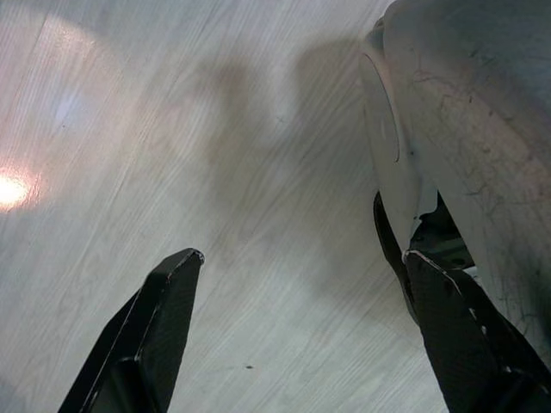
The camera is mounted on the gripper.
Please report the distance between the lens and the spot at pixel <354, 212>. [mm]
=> 411
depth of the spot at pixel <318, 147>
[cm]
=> 40.0
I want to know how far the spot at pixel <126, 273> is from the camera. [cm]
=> 45.3
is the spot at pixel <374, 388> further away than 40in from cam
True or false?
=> False
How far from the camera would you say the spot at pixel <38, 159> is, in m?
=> 0.439
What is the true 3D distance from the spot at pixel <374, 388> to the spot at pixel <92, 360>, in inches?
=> 18.5
